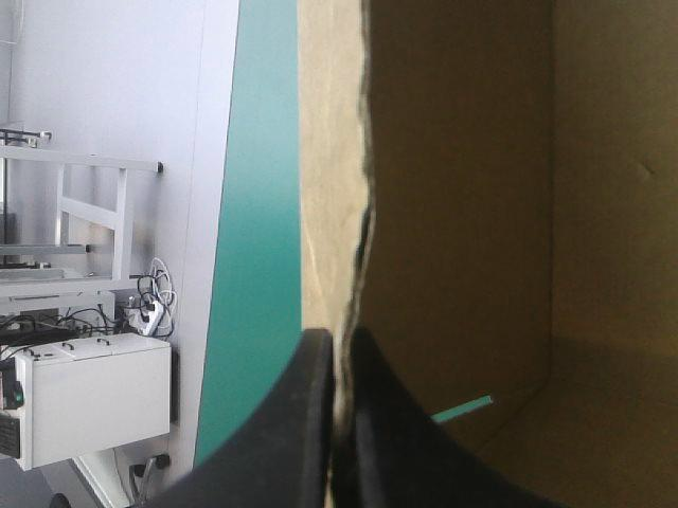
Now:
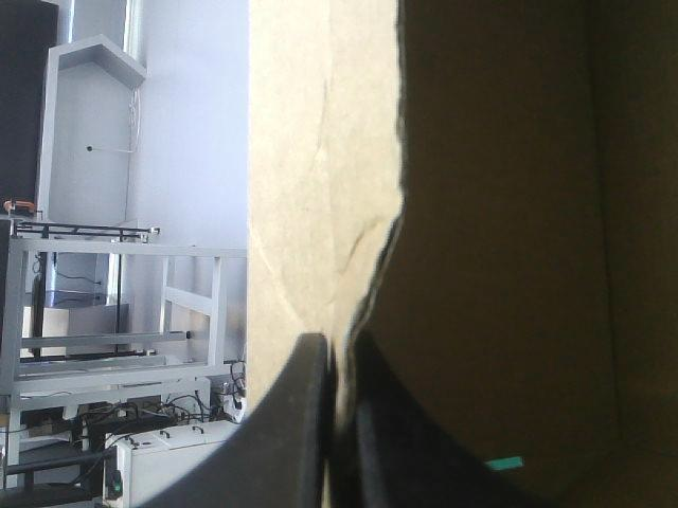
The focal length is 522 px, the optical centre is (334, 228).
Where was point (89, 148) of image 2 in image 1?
out of view
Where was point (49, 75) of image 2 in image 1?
out of view
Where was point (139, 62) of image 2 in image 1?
out of view
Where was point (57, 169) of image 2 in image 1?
out of view
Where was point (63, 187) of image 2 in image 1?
out of view
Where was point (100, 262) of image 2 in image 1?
out of view
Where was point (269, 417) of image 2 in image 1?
on the gripper
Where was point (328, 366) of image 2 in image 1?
on the gripper
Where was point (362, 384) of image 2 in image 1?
on the gripper
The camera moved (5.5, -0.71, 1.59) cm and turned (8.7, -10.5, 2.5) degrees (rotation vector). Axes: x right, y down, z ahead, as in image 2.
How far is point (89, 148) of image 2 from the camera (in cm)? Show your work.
Match in image 1: out of view, so can't triangulate
Depth by eye ≈ 409.7 cm
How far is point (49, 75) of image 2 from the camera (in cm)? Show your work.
Match in image 1: out of view, so can't triangulate
Depth by eye ≈ 381.1 cm
